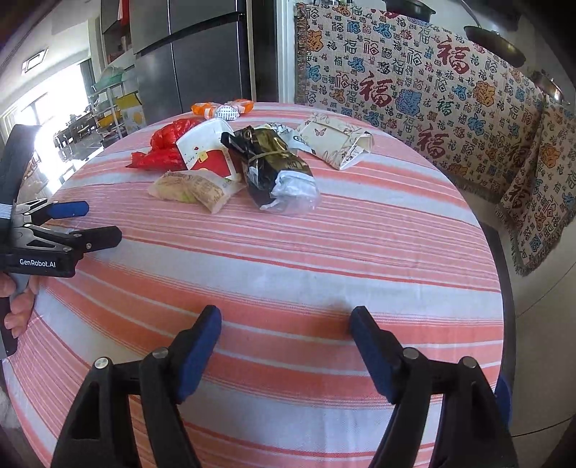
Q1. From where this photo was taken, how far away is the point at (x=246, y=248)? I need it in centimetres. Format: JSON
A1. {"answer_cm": 14.3}

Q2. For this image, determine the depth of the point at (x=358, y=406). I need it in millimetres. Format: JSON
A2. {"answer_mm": 82}

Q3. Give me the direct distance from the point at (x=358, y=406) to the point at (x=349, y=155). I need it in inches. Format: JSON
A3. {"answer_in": 8.3}

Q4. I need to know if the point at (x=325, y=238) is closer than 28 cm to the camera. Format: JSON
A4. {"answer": true}

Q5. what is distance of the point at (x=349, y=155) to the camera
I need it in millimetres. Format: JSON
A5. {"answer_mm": 204}

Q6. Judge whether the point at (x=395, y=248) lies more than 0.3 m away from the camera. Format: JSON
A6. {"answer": false}

